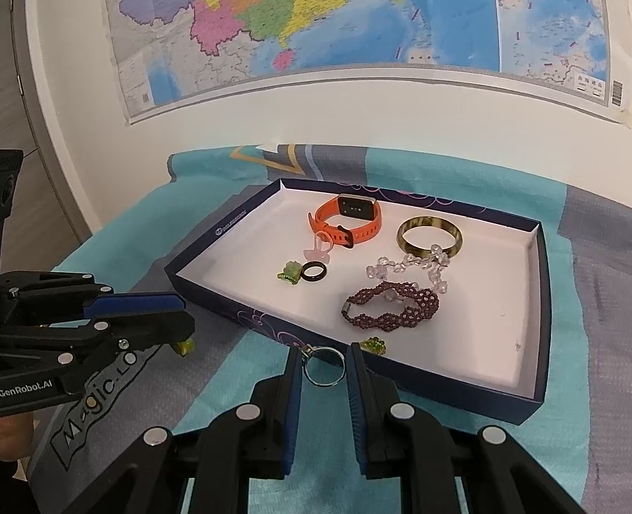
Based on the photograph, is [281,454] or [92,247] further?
[92,247]

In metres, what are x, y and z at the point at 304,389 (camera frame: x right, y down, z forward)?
(-0.007, 0.082, 0.175)

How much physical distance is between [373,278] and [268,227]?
5.59 inches

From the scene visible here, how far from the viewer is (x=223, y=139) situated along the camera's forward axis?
499 millimetres

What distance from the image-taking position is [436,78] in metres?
0.282

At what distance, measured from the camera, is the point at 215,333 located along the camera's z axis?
8.79 inches

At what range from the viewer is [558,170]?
0.844 feet

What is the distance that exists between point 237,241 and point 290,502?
250mm

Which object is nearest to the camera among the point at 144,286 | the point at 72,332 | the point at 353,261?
the point at 72,332

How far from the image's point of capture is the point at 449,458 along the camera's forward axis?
0.055 meters

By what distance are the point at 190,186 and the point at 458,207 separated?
44.1 cm

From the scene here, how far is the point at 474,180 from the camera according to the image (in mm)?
309

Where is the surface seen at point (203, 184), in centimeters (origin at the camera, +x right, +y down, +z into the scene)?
(-19.9, -13.1, 50.1)

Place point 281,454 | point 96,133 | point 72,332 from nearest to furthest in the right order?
point 281,454, point 72,332, point 96,133

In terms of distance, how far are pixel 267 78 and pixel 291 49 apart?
62mm

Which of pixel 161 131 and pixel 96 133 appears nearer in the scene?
pixel 161 131

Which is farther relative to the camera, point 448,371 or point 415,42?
point 415,42

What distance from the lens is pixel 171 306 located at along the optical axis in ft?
0.509

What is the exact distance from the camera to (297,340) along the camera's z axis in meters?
0.187

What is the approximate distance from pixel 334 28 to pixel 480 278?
1.089 feet

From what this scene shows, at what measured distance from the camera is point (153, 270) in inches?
12.06

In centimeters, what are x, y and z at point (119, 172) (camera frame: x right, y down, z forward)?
(-62.2, -27.9, 78.7)

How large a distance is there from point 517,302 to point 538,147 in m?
0.198
